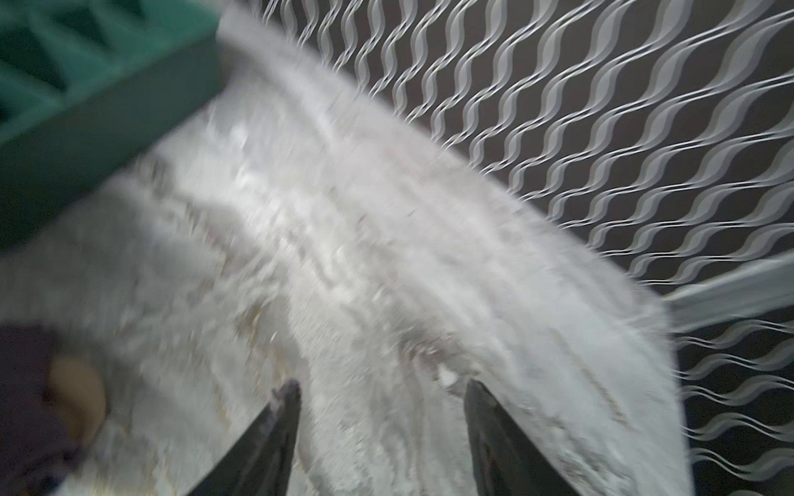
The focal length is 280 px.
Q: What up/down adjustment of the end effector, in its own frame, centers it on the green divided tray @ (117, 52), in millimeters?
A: 125 up
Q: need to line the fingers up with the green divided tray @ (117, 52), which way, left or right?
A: left
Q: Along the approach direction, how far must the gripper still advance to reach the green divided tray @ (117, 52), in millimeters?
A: 307
